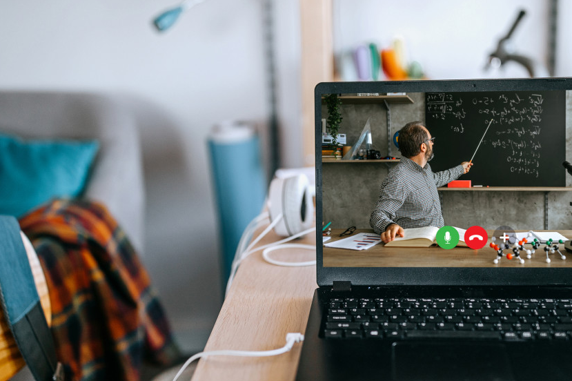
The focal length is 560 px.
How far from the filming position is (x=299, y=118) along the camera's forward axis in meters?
1.90

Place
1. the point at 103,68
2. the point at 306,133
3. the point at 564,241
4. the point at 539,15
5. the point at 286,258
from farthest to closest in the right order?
the point at 103,68, the point at 539,15, the point at 306,133, the point at 286,258, the point at 564,241

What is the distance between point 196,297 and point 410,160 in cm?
157

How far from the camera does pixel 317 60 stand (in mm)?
1489

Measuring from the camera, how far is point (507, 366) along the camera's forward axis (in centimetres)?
48

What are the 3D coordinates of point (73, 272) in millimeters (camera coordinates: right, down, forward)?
(-491, 191, 1338)

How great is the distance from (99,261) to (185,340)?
2.69ft

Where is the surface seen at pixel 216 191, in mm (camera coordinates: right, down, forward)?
(-214, 4, 1761)

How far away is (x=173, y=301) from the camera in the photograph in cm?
213

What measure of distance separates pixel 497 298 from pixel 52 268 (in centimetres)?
100

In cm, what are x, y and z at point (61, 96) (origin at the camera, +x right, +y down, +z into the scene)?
(-72, -30, 189)

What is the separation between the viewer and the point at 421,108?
0.69 meters

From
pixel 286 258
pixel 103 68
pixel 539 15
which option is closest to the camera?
pixel 286 258

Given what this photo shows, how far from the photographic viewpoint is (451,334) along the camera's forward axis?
535 mm

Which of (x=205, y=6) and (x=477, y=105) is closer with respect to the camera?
(x=477, y=105)

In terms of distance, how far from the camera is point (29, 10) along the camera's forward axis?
6.52ft

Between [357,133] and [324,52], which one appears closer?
[357,133]

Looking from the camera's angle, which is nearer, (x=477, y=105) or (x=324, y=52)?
(x=477, y=105)

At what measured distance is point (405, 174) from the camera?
2.28ft

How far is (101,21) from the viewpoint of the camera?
1.95m

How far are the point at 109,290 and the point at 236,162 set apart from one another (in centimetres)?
54

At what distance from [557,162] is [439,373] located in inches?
13.0

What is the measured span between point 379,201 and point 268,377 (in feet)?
0.93
